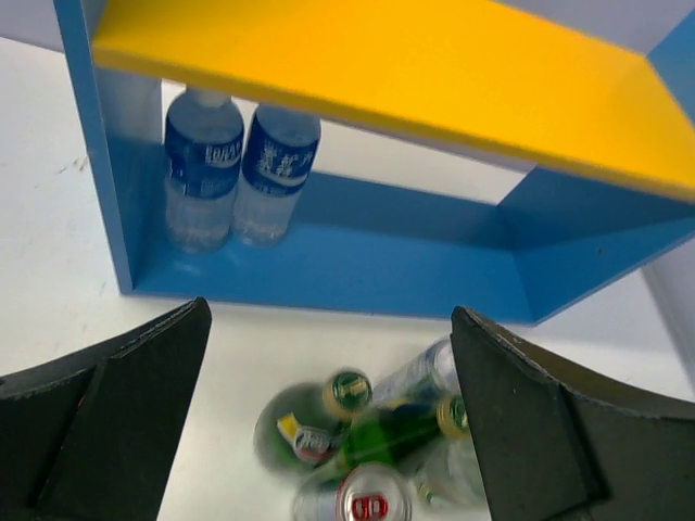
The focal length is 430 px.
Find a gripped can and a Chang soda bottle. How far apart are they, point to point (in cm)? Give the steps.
Gripped can: pixel (373, 493), depth ≈ 27.5 cm
Chang soda bottle: pixel (302, 423), depth ≈ 28.7 cm
Gap in the image plane ≈ 6.3 cm
Depth gap = 28.7 − 27.5 = 1.2 cm
Straight-line distance = √(gap in the image plane² + depth gap²) = √(6.3² + 1.2²) = 6.4 cm
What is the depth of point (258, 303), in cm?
45.5
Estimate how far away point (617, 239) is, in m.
0.46
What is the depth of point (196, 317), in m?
0.14
